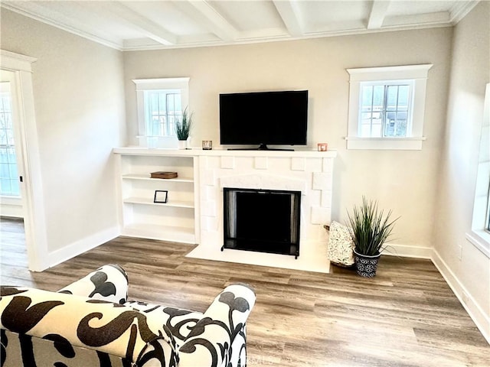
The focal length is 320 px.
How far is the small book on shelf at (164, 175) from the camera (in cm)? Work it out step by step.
Endpoints: (150, 175), (178, 175)
Actual size ≈ 37.9 cm
Size in pixels = 178 - 150 = 28 px
Depth = focal length * actual size / size in pixels = 320 * 37.9 / 28 = 433.1 cm
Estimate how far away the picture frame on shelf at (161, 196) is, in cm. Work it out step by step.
Endpoints: (153, 196), (167, 196)
Actual size ≈ 19.8 cm
Size in pixels = 167 - 153 = 14 px
Depth = focal length * actual size / size in pixels = 320 * 19.8 / 14 = 452.6 cm
